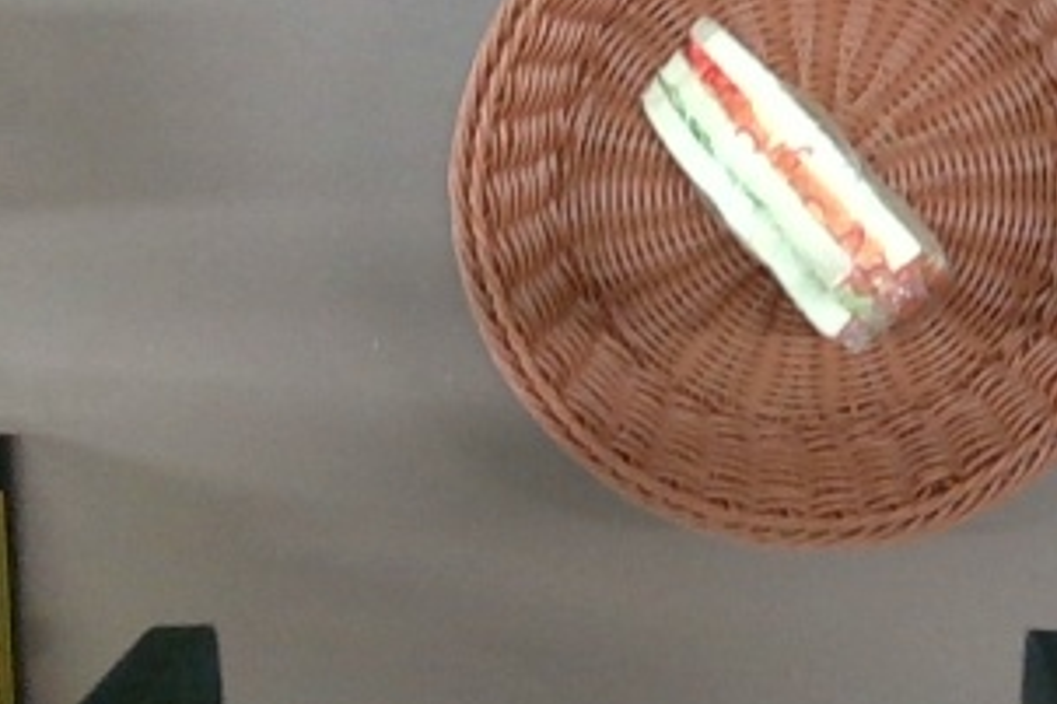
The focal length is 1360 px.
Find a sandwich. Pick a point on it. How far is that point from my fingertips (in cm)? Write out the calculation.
Where the fingertips would meet: pixel (633, 650), depth ≈ 16.3 cm
Sandwich: pixel (796, 183), depth ≈ 49.7 cm
Ahead = object depth − fingertip depth = 49.7 − 16.3 = 33.4 cm
Right of the fingertips ≈ 3.5 cm
Down from the fingertips ≈ -6.4 cm
Total distance = √(ahead² + right² + down²) = √(33.4² + 3.5² + (-6.4)²) = 34.2 cm
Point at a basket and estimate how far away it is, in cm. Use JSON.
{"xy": [1006, 57], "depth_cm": 57.2}
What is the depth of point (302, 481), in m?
0.626
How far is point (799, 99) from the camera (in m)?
0.521
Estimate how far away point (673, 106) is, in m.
0.544
